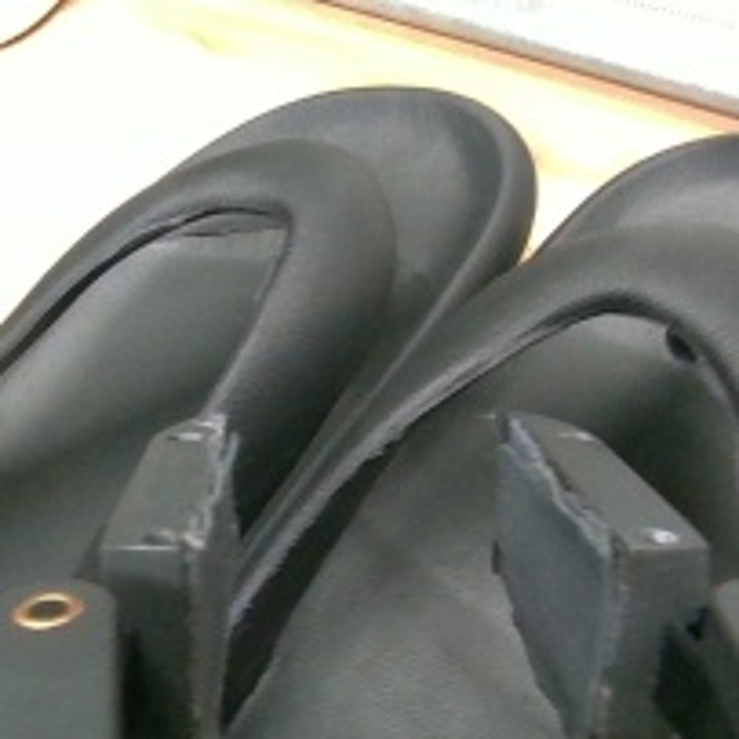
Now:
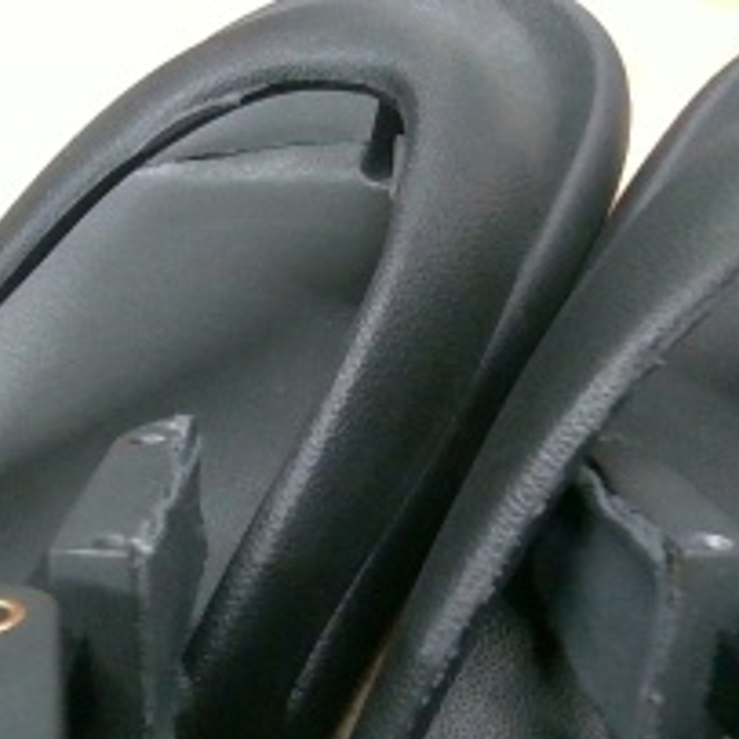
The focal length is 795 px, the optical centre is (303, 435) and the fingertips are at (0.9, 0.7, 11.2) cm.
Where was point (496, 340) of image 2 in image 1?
[391, 371]
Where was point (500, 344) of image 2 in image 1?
[392, 372]
